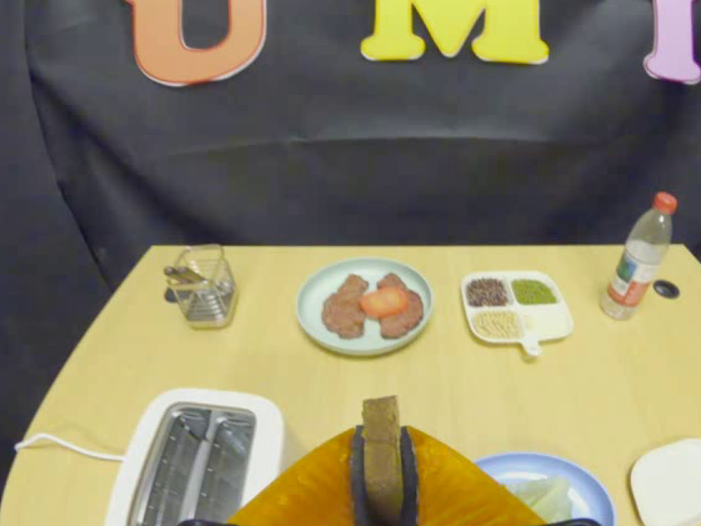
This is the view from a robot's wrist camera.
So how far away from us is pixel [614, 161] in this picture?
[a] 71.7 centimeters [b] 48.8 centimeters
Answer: a
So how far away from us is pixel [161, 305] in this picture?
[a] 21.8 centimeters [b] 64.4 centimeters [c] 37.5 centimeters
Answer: b
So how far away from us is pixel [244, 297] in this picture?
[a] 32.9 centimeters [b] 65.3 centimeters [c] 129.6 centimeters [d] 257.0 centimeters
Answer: b
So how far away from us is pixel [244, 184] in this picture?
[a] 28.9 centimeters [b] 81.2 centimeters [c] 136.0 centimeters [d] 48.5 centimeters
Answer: b
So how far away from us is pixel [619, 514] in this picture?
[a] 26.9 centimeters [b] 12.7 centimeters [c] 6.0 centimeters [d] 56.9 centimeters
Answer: a
